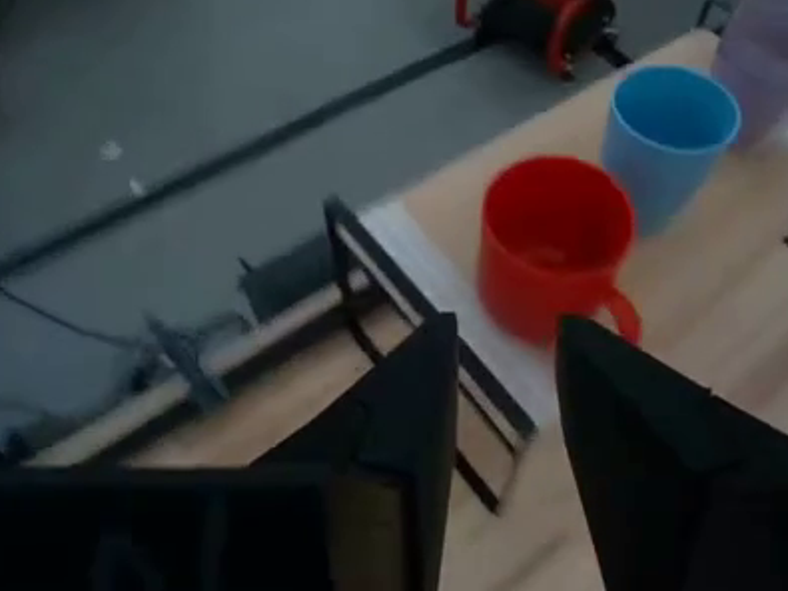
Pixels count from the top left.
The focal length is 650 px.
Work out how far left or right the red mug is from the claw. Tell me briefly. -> Roughly 0.050 metres to the right for the red mug.
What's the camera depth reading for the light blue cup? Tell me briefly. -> The light blue cup sits about 0.433 metres away.
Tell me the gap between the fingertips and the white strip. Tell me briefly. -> I estimate 0.296 metres.
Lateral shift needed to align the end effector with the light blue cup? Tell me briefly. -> About 0.136 metres to the right.
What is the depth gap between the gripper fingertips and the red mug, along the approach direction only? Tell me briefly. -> About 0.282 metres along the axis.
